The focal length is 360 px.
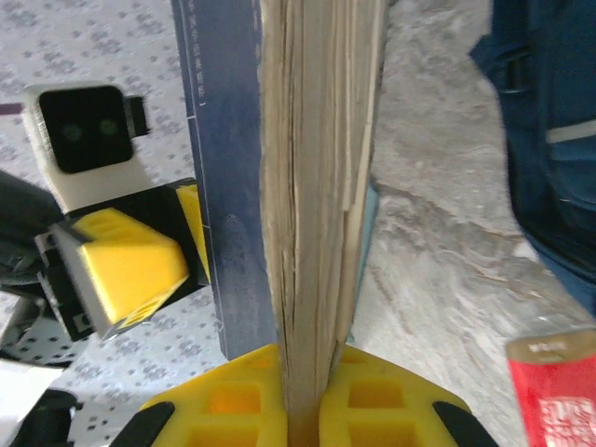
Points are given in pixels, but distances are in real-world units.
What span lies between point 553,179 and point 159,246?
0.253 meters

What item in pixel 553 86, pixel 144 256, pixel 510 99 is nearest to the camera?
pixel 144 256

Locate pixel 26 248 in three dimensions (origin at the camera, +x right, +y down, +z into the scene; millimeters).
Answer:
(-172, 15, 227)

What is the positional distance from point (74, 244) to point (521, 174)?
29.7 cm

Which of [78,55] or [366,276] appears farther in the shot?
[78,55]

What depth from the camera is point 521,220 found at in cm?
27.0

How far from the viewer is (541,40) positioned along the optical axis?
27.7 centimetres

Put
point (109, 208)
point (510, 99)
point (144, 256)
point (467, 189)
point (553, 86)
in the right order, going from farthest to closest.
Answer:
point (467, 189)
point (510, 99)
point (553, 86)
point (109, 208)
point (144, 256)

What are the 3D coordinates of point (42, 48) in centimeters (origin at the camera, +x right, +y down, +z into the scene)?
(-43.7, -29.8, 61.3)

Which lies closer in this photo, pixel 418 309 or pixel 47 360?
pixel 47 360

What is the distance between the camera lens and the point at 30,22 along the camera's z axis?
23.68 inches

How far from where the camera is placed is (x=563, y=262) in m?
0.227

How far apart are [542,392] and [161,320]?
0.690 meters

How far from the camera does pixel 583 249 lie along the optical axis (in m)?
0.223

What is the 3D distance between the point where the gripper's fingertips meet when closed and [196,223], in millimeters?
121

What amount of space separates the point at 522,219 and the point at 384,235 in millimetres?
235

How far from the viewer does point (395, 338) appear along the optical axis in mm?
443

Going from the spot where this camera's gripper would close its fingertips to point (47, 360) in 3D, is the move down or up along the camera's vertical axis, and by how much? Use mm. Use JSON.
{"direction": "down", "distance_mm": 75}

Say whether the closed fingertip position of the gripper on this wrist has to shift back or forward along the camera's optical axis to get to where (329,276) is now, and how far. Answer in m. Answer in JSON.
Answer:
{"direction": "back", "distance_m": 0.030}

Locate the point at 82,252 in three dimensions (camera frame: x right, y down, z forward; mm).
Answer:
(-83, 11, 138)

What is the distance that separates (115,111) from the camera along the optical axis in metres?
0.193

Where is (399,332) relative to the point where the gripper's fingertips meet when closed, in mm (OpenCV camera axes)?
(120, 97, 346)

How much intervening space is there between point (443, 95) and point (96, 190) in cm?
39.5

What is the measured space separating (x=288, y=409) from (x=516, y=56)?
1.130 feet

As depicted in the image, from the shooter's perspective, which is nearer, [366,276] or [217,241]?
[217,241]

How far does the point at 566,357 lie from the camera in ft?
0.864

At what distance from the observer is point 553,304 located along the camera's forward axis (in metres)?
0.283
